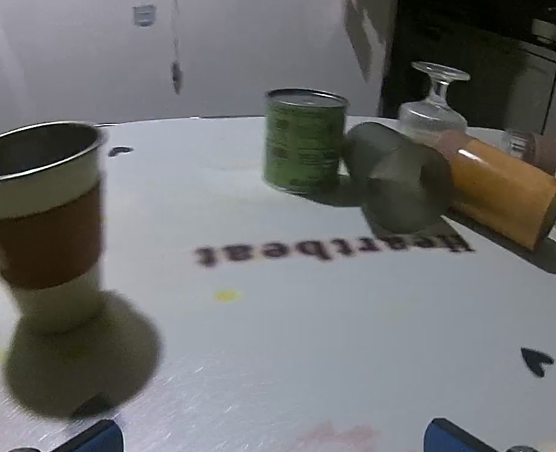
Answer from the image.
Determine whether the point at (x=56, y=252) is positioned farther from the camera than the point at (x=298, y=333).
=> no
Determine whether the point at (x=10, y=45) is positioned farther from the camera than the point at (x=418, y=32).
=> no
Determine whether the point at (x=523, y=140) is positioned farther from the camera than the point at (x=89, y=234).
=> yes
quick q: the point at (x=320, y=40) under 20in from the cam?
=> no
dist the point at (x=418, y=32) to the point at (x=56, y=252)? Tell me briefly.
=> Taking depth into account, the point at (x=418, y=32) and the point at (x=56, y=252) are 124in apart.
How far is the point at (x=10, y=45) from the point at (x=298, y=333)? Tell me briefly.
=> A straight line from the point at (x=10, y=45) to the point at (x=298, y=333) would be 44in long.
